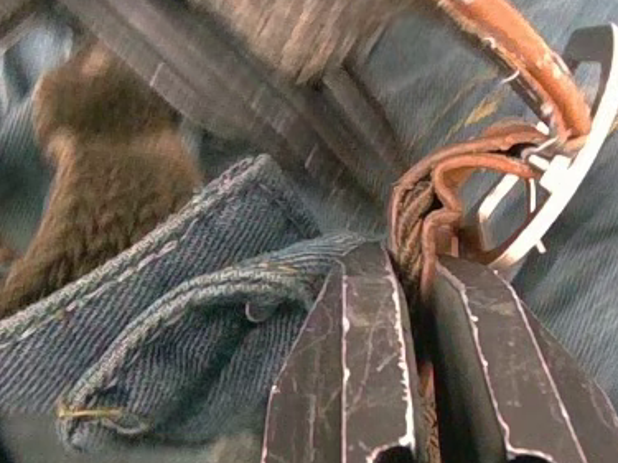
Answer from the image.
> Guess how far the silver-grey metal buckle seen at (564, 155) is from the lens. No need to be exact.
It's roughly 10 cm from the lens.
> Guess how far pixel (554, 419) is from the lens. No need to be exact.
It's roughly 6 cm from the lens.
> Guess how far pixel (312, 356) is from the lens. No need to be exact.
It's roughly 7 cm from the lens.
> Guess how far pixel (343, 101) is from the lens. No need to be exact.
It's roughly 12 cm from the lens.
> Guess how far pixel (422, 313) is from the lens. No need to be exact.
It's roughly 9 cm from the lens.
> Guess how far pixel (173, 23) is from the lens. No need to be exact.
It's roughly 11 cm from the lens.
